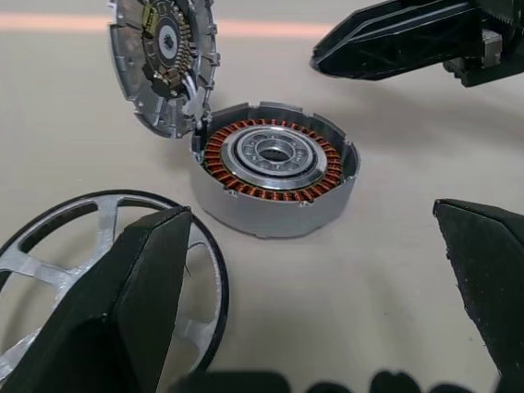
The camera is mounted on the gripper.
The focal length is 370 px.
**gripper aperture needed for the motor housing?**
7.7cm.

**Where along the depth axis is the lid, counting from the camera?**
15.7cm.

**Distance from the lid to the motor housing?**
9.2cm.

